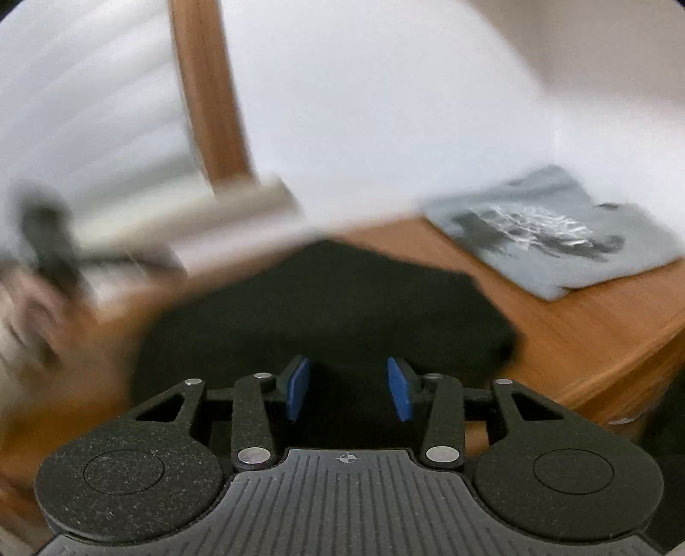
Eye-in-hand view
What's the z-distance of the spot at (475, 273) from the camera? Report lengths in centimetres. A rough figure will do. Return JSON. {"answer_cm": 33}
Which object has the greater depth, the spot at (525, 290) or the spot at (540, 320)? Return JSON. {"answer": "spot at (525, 290)"}
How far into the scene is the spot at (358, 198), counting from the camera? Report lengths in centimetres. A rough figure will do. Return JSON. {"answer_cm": 50}
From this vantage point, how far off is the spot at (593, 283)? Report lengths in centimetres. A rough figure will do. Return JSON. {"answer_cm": 25}
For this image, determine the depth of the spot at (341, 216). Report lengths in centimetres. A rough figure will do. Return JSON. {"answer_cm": 51}
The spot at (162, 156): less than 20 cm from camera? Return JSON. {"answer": false}
